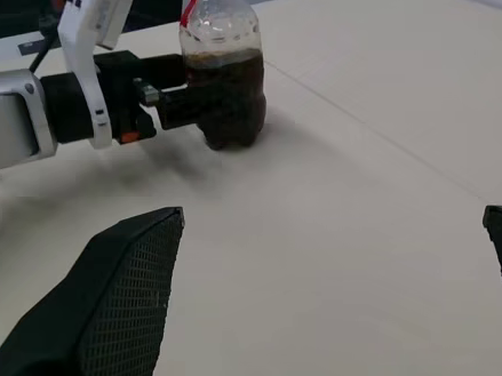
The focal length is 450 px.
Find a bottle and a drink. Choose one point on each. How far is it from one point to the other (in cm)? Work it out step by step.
Bottle: pixel (220, 24), depth ≈ 34.4 cm
Drink: pixel (234, 120), depth ≈ 38.1 cm
Offset across the image ≈ 7.0 cm
Depth offset = 38.1 − 34.4 = 3.7 cm
Distance = √(offset across the image² + depth offset²) = √(7.0² + 3.7²) = 7.9 cm
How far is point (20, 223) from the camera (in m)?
0.34
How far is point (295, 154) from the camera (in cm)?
40.1
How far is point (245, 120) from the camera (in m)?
0.39
